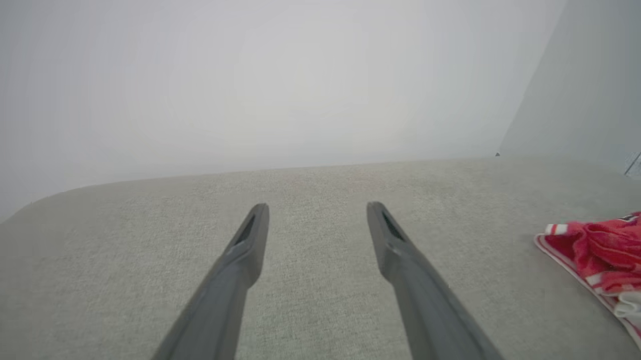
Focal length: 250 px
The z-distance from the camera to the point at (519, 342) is 17.6cm.
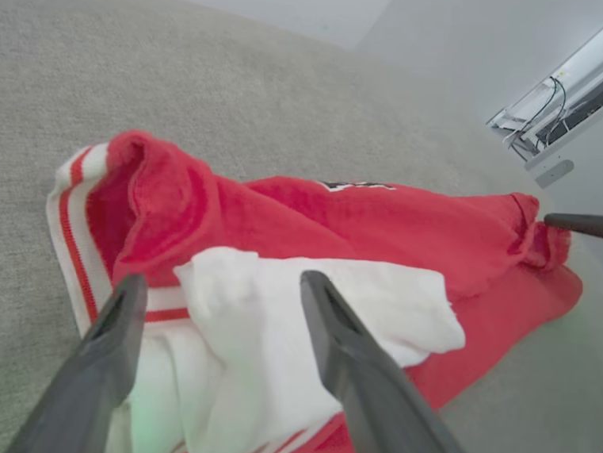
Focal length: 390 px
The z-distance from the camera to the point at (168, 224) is 12.4cm.
